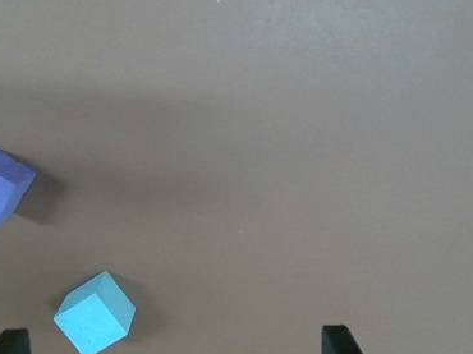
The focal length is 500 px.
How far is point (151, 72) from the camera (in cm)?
53.7
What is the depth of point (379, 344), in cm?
59.4
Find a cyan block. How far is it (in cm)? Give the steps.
Pixel: (95, 316)
Opposite edges: (68, 337), (124, 294)
Apparent size = √((124 − 68)² + (337 − 294)²) = 71 px
Actual size ≈ 7.6 cm
Distance from the camera = focal length × actual size / apparent size = 500 × 7.6 / 71 = 53.5 cm
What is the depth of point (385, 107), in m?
0.535
